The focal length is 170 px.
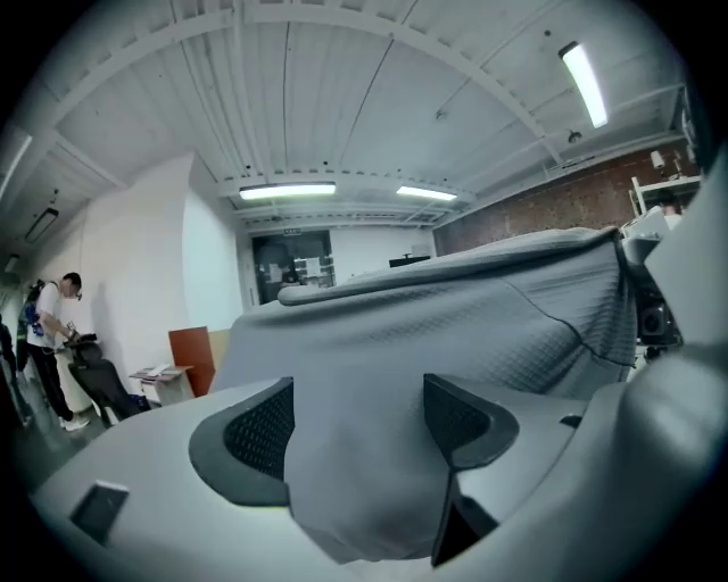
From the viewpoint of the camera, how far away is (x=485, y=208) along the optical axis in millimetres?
3290

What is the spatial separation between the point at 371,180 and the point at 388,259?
92.85 inches

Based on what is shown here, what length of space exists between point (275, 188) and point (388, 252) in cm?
335.6

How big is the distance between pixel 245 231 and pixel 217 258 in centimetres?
172.7

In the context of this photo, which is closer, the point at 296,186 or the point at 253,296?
the point at 296,186

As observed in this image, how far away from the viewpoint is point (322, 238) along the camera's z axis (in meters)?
4.296

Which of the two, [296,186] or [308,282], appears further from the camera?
[308,282]

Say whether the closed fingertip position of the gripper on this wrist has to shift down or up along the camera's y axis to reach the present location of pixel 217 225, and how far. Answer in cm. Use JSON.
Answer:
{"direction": "up", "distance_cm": 101.3}

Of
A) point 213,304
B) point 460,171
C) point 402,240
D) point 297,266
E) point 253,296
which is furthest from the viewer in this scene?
point 402,240

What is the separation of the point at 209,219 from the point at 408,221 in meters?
4.319

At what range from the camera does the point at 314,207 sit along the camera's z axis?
3123 mm

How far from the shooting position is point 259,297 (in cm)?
382.5

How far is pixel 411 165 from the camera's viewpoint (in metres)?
2.337

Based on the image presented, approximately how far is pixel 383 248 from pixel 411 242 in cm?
91.2

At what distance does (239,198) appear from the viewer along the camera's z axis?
2399 millimetres

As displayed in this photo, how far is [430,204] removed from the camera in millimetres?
3542

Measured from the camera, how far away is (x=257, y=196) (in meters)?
1.815

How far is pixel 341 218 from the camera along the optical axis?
3.978 m

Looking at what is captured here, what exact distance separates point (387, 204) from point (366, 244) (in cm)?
131.4

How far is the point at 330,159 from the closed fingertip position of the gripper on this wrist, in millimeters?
2740

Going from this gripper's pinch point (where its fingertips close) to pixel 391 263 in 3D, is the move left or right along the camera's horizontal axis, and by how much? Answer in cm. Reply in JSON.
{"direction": "right", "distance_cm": 73.3}

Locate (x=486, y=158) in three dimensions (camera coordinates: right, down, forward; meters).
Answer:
(2.036, -2.229, 2.039)

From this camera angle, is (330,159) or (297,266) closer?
(330,159)

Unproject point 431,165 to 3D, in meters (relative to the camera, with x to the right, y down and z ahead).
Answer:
(1.130, -2.111, 2.341)

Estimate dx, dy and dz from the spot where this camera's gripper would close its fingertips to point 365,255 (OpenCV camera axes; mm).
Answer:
(59, -1050, 4345)

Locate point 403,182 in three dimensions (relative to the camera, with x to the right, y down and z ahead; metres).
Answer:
(0.714, -1.973, 2.709)

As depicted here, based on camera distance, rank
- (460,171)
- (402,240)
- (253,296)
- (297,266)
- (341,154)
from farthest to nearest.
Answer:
(402,240) > (297,266) > (253,296) > (460,171) > (341,154)
